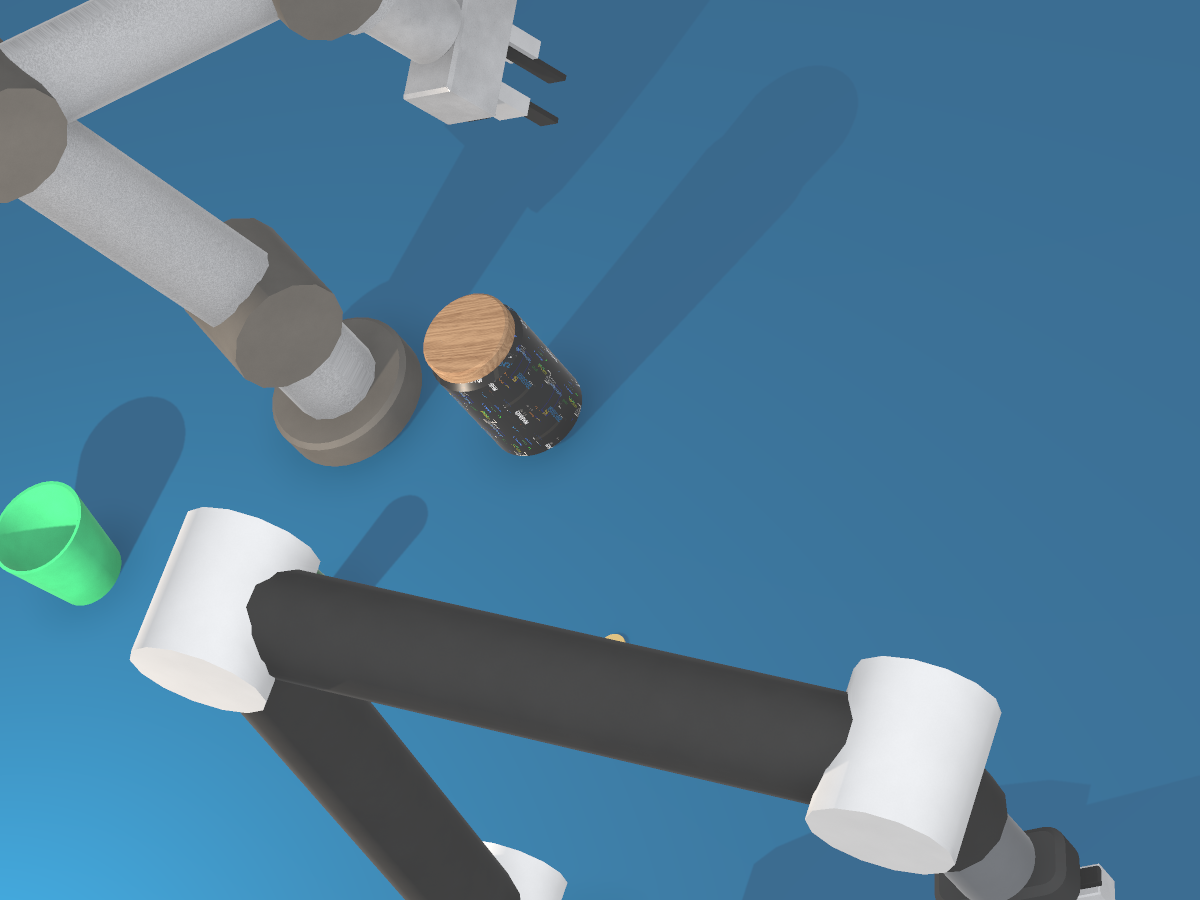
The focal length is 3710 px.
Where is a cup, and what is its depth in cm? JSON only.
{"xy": [57, 544], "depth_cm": 307.6}
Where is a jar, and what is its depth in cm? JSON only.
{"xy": [502, 374], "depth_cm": 282.9}
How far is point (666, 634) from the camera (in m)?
2.774
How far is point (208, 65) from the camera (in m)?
3.318
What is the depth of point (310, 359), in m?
2.906
